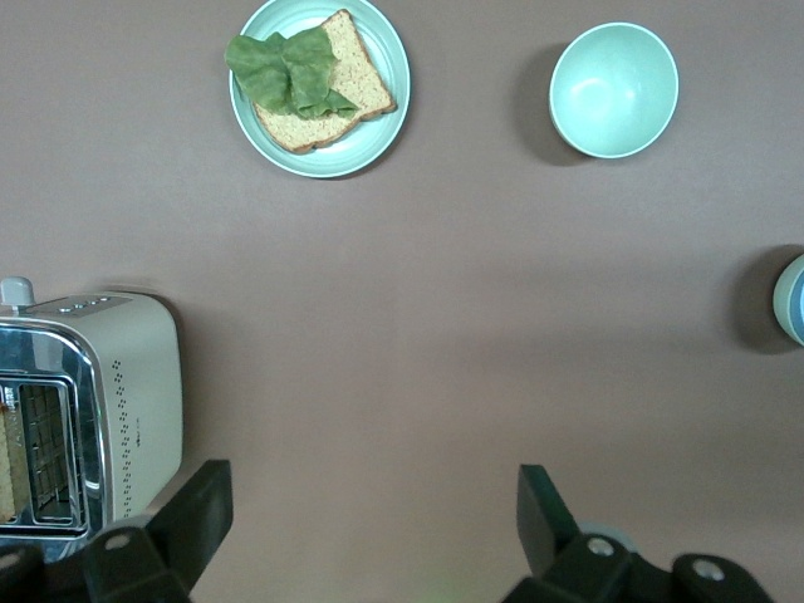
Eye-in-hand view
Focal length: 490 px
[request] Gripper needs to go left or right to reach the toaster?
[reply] left
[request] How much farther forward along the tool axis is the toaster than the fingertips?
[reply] 27.1 cm
